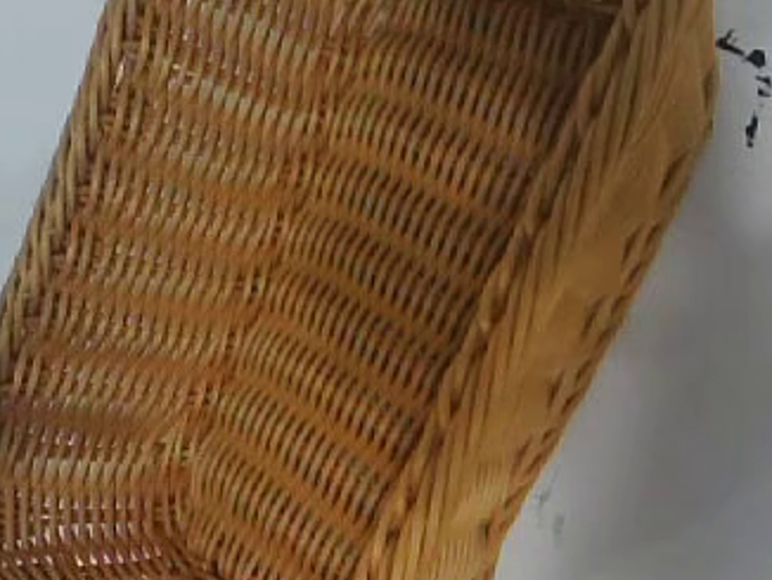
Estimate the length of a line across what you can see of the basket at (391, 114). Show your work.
Actual size: about 17.2 cm
Edge pixels: (30, 222), (564, 419)
Apparent size = sqrt((564 - 30)^2 + (419 - 222)^2) = 569 px
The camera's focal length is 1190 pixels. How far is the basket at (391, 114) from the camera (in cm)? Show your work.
Distance from the camera = focal length * actual size / apparent size = 1190 * 17.2 / 569 = 36.0 cm
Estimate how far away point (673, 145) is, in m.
0.291
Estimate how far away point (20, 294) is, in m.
0.364
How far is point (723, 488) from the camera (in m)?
0.309
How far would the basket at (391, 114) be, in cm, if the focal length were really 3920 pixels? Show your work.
Distance from the camera = focal length * actual size / apparent size = 3920 * 17.2 / 569 = 118.5 cm
